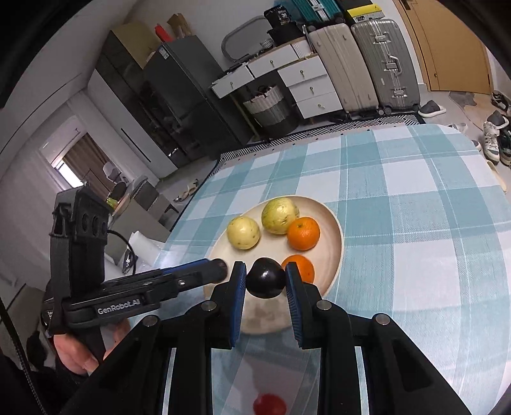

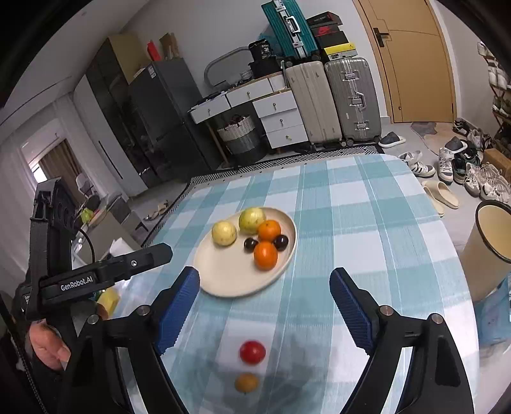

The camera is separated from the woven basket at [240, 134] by 5.5 feet.
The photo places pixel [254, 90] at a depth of 4.5 feet.
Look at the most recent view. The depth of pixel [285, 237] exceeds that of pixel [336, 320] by 0.3 feet.
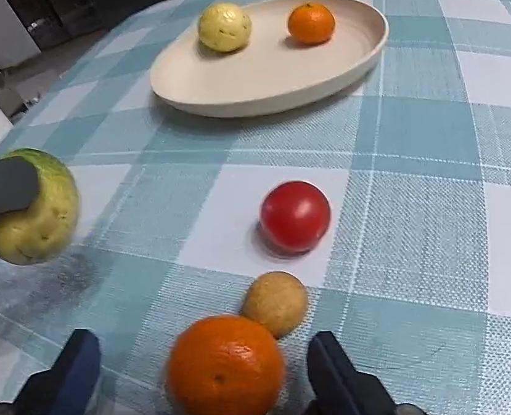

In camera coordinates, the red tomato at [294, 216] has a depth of 0.5 feet.
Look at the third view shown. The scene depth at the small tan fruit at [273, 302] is 0.4 feet.
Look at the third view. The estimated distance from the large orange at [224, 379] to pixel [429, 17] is 1.2 feet.
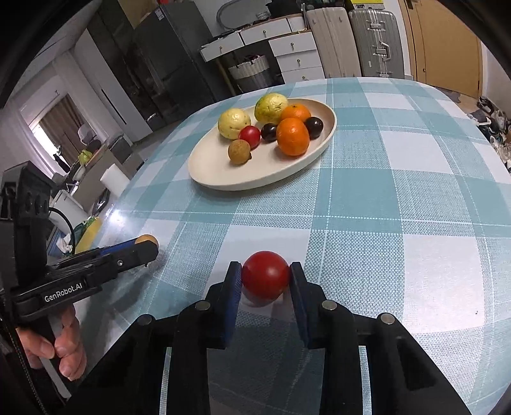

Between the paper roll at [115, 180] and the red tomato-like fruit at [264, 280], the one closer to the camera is the red tomato-like fruit.
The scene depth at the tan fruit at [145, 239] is 0.5 feet.
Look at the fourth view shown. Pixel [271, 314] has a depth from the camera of 0.4 feet.
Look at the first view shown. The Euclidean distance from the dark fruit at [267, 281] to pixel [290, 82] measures 5.2 feet.
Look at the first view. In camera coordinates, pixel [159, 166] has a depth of 9.6 feet.
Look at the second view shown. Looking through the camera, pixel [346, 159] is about 1.5 feet away.
